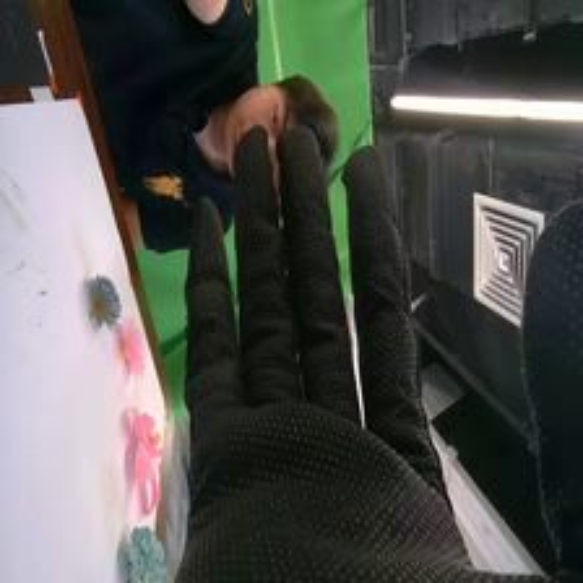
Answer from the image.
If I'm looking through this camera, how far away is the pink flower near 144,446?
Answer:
34.6 cm
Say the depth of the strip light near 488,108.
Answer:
134.6 cm
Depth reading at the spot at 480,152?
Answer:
147.0 cm
